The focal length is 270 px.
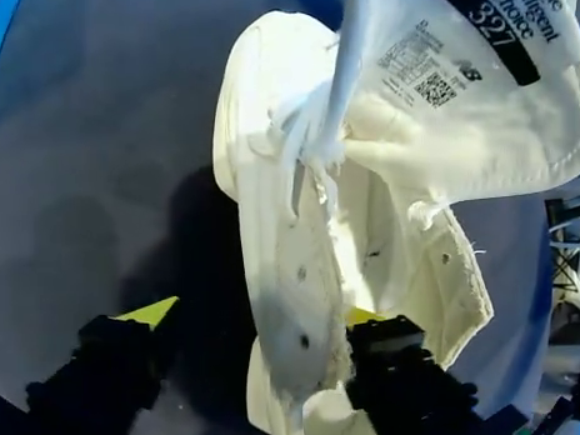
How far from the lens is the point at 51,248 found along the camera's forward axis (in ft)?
0.43

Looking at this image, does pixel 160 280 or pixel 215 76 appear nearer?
pixel 160 280

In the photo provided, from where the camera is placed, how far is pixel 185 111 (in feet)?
0.53

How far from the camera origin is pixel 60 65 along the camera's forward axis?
141mm

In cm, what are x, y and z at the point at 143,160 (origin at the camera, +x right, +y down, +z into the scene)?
(-9.7, -3.7, 15.4)

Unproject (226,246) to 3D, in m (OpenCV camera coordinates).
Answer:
(-0.039, 0.019, 0.160)

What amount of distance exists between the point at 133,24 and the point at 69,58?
0.07m

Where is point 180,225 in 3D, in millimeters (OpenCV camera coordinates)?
(-68, 6, 156)

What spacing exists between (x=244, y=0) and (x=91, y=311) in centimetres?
29.2

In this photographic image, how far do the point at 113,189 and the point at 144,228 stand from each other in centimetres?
3.6

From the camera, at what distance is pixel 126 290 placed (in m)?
0.14

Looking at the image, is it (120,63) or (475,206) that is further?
(475,206)

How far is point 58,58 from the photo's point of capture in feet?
0.46

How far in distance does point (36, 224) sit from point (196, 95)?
0.524ft

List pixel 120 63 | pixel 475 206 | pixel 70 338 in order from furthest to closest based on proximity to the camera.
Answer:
pixel 475 206 → pixel 120 63 → pixel 70 338

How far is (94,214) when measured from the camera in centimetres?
14.3

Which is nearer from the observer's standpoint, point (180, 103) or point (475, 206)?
point (180, 103)

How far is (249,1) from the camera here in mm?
184

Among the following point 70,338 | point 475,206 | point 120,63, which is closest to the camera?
point 70,338

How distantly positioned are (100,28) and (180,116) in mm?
147

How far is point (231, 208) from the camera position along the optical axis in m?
0.16

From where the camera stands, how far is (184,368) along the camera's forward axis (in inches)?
5.75

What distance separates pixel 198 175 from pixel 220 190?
0.02 m
